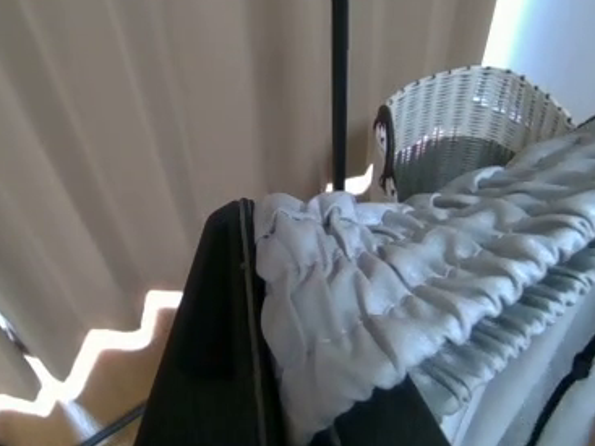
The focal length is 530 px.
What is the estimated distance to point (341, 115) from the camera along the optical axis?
800mm

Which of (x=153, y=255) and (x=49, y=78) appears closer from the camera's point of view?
(x=49, y=78)

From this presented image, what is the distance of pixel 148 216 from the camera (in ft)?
3.35

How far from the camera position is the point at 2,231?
83.4cm

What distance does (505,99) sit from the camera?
1.08 meters

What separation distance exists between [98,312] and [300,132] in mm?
587

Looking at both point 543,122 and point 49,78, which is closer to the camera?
point 49,78

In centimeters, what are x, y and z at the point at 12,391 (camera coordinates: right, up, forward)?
(-59.7, -35.4, 102.1)

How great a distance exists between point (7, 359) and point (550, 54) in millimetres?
1403

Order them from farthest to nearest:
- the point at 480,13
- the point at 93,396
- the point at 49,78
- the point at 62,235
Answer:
the point at 480,13 → the point at 93,396 → the point at 62,235 → the point at 49,78

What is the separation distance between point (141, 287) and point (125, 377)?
0.650ft

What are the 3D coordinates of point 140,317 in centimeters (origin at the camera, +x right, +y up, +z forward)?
(-36.3, -21.5, 117.0)

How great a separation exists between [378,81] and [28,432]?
1088 millimetres

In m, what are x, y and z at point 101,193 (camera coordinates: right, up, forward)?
(-0.359, 0.054, 0.927)

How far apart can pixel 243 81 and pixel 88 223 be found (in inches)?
15.32

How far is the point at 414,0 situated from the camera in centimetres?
120.0

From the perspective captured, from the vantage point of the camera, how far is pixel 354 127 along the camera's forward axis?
128.6 cm

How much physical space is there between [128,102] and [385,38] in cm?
61.2

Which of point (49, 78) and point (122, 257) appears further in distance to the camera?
point (122, 257)

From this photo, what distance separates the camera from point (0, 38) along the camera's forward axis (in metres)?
0.67

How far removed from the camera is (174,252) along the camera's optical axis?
112.1 cm

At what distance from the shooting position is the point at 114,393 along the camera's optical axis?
1.08 m

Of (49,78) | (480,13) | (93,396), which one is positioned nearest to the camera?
(49,78)
